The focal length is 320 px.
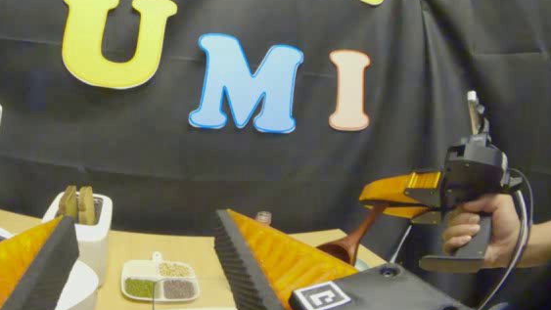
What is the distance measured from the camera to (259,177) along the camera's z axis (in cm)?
106.9

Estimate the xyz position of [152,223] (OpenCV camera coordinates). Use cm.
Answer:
(-39.0, 27.7, 98.8)

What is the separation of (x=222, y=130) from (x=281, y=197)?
34.1 centimetres

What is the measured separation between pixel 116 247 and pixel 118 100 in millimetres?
500

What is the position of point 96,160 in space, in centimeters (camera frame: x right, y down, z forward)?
(-54.6, 3.9, 86.1)

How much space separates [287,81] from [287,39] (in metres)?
0.17

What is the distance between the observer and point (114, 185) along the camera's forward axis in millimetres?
905

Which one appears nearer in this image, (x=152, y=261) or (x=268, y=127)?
(x=152, y=261)

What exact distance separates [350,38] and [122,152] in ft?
2.96

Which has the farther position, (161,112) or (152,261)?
(161,112)

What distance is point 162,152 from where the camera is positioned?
93.4 centimetres

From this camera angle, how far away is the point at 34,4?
2.108ft

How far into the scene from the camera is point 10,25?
62.1cm

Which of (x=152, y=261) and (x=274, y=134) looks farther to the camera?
(x=274, y=134)

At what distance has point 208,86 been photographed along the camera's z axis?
0.93 metres

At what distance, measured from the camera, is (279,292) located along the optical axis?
0.10 meters

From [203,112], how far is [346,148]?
519 mm

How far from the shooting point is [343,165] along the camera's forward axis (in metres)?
1.10

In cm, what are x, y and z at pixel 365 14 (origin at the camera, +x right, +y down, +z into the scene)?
(39.0, -55.0, 106.2)

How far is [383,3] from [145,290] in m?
1.28

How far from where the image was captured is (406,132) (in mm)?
1081
